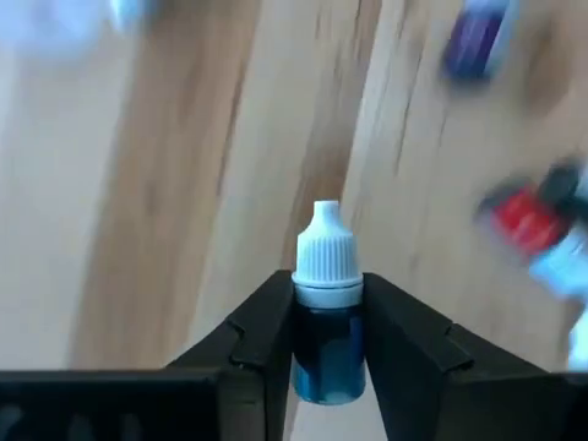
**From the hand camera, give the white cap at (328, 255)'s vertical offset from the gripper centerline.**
up by 0.7 inches

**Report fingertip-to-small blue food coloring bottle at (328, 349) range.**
0.8 inches

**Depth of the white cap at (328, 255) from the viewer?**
3.7 inches

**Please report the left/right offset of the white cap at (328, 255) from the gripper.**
left by 0.1 inches

